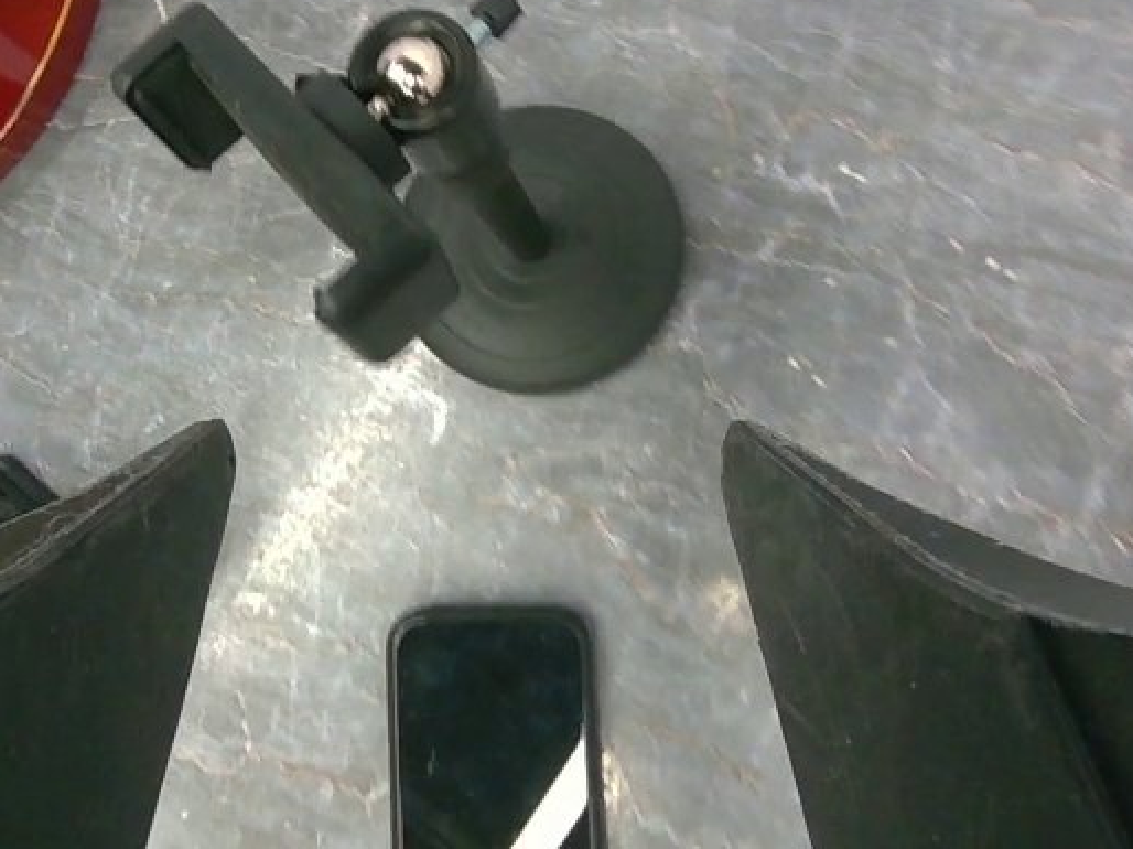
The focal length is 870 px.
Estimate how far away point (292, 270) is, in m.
0.36
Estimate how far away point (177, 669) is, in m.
0.12
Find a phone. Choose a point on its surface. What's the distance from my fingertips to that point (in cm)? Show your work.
Where the fingertips would meet: at (476, 442), depth ≈ 14.9 cm
Phone: at (494, 737), depth ≈ 31.1 cm
Ahead = object depth - fingertip depth = 31.1 - 14.9 = 16.2 cm
Right of the fingertips ≈ 0.4 cm
Down from the fingertips ≈ 13.0 cm
Total distance = sqrt(ahead^2 + right^2 + down^2) = sqrt(16.2^2 + 0.4^2 + 13.0^2) = 20.8 cm
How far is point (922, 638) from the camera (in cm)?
8.2
